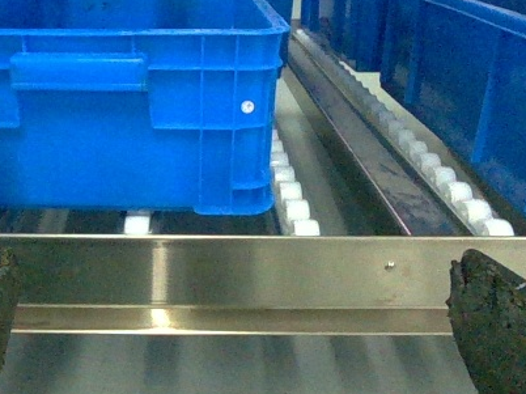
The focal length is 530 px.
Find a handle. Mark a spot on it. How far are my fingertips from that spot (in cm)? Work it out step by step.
Where the fingertips would meet: pixel (232, 269), depth ≈ 10.1 cm
Handle: pixel (35, 71), depth ≈ 39.0 cm
Ahead = object depth - fingertip depth = 39.0 - 10.1 = 28.9 cm
Right of the fingertips ≈ -12.1 cm
Down from the fingertips ≈ -8.3 cm
Distance = sqrt(ahead^2 + right^2 + down^2) = sqrt(28.9^2 + (-12.1)^2 + (-8.3)^2) = 32.4 cm
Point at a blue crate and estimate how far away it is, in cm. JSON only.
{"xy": [126, 90], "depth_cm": 39.4}
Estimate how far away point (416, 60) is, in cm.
71.0
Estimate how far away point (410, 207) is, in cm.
44.4
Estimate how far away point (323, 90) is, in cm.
74.8
